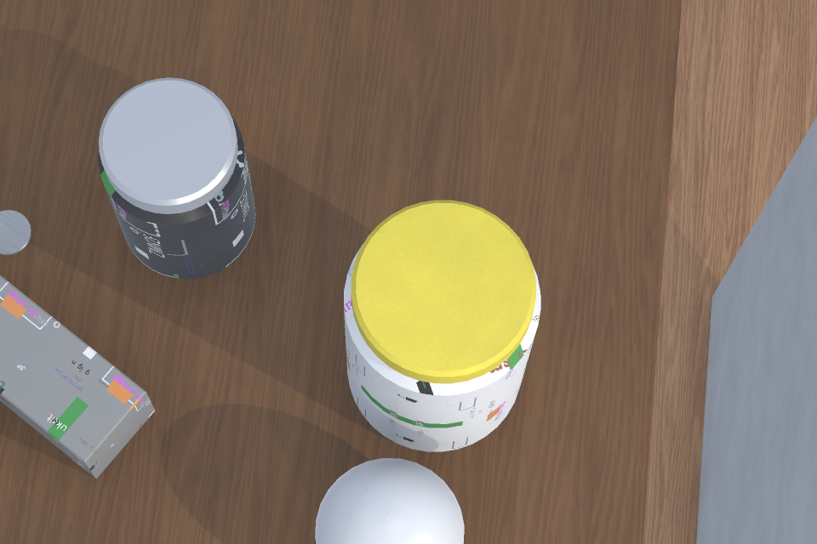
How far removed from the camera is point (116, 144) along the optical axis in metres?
0.840

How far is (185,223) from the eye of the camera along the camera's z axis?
85.1 cm

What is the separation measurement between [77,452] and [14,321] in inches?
2.70

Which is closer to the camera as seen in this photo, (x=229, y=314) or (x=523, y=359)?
(x=523, y=359)

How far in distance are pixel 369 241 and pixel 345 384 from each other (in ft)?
0.458

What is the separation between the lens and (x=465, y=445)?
90.3 centimetres

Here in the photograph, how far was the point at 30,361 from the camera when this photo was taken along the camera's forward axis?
880 millimetres

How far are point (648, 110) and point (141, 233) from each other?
0.264m

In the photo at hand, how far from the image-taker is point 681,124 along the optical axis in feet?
6.492

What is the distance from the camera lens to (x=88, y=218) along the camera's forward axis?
94.2cm

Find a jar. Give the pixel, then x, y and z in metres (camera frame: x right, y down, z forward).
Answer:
[439, 324], at (0.013, 0.021, 0.787)

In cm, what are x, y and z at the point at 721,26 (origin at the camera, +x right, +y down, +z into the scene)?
(32.5, -25.5, 201.2)

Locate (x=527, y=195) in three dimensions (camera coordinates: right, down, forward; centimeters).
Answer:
(5.8, -3.7, 94.9)

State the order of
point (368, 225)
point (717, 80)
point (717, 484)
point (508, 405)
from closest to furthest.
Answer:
point (508, 405), point (368, 225), point (717, 484), point (717, 80)

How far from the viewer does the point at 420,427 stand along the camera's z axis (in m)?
0.858

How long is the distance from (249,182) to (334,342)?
3.54 inches

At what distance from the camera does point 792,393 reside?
4.733 feet
